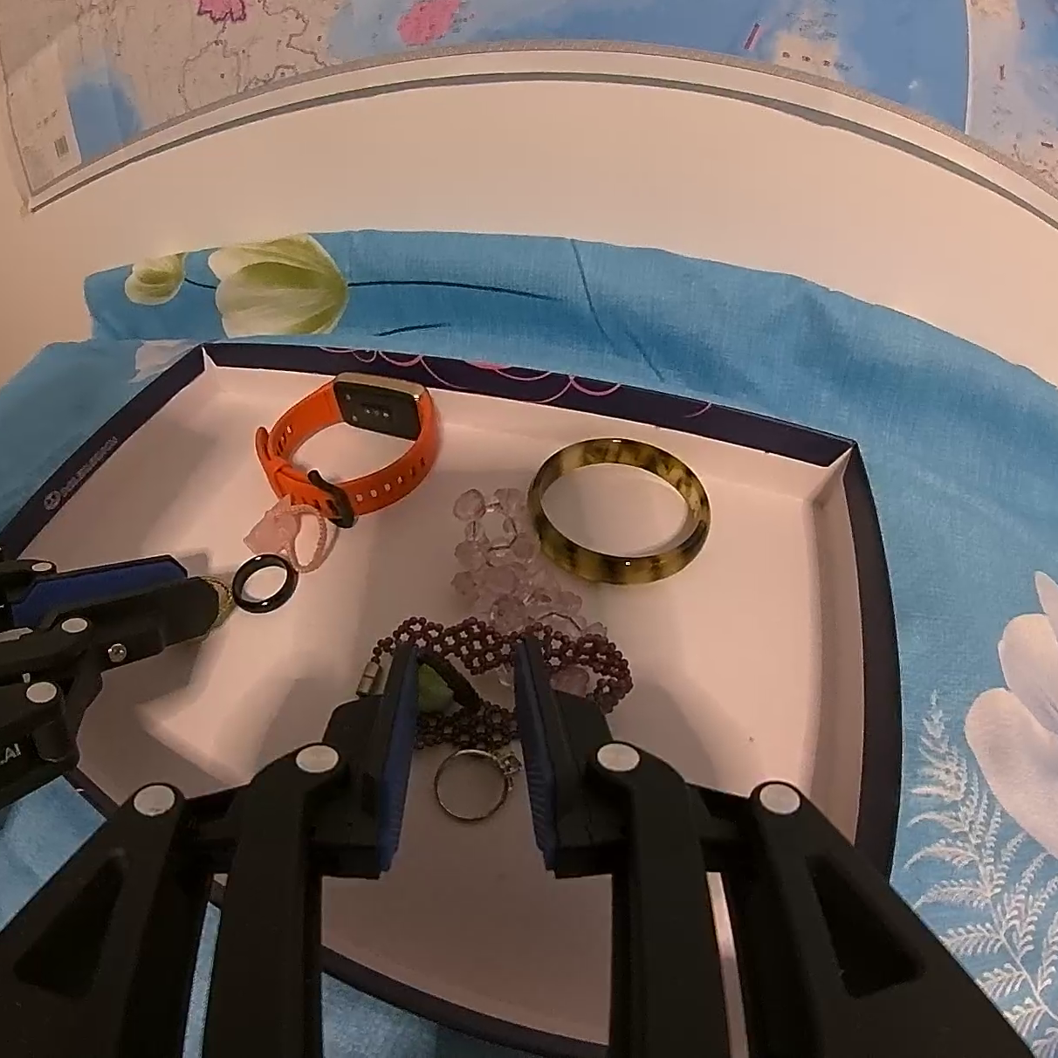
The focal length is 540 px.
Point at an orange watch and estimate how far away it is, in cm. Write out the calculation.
Pixel: (384, 405)
Opposite edges: (279, 497), (431, 396)
Size in the image = √((431 - 279)² + (497 - 396)²) = 182 px
Actual size ≈ 6.6 cm
Distance from the camera = focal length × actual size / size in the image = 540 × 6.6 / 182 = 19.6 cm
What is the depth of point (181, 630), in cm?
13.8
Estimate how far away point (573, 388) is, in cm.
18.5
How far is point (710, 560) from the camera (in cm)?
15.8
